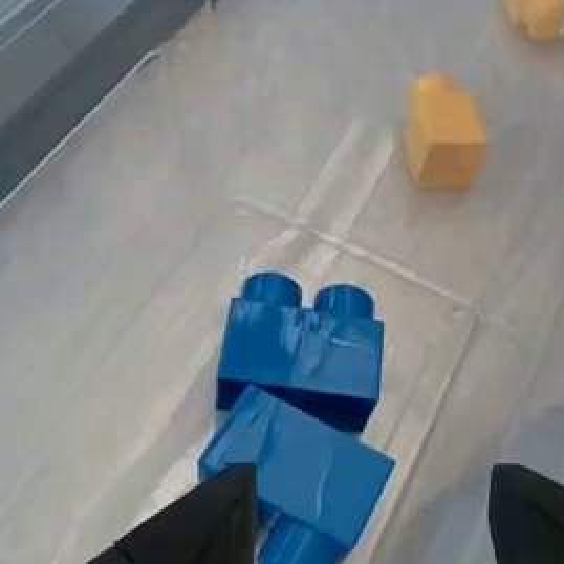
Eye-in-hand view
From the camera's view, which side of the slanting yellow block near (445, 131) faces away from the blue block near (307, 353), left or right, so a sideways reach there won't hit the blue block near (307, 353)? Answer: right
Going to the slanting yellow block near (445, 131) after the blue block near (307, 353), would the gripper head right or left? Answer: right
